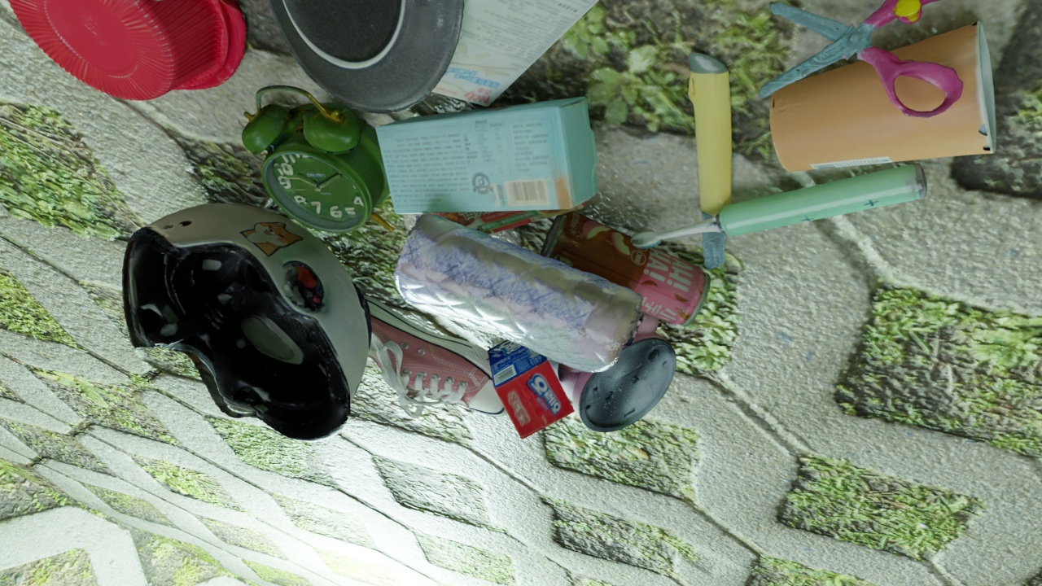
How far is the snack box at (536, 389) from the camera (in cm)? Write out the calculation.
Edge pixels: (505, 341), (548, 426)
Physical span across the line of sight ≈ 9.5 cm
Apparent span = √((548 − 505)² + (426 − 341)²) = 95 px
Focal length ≈ 750 px
Depth = focal length × physical span ÷ apparent span = 750 × 9.5 ÷ 95 = 75.0 cm
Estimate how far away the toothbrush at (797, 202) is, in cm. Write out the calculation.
Edge pixels: (633, 237), (925, 179)
Physical span across the line of sight ≈ 23.4 cm
Apparent span = √((925 − 633)² + (237 − 179)²) = 298 px
Depth = focal length × physical span ÷ apparent span = 750 × 23.4 ÷ 298 = 58.9 cm
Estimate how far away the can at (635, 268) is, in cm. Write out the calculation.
Edge pixels: (548, 233), (702, 303)
Physical span across the line of sight ≈ 15.3 cm
Apparent span = √((702 − 548)² + (303 − 233)²) = 169 px
Depth = focal length × physical span ÷ apparent span = 750 × 15.3 ÷ 169 = 67.9 cm
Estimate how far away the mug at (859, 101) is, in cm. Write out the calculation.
Edge pixels: (769, 110), (993, 88)
Physical span across the line of sight ≈ 14.5 cm
Apparent span = √((993 − 769)² + (110 − 88)²) = 225 px
Depth = focal length × physical span ÷ apparent span = 750 × 14.5 ÷ 225 = 48.3 cm
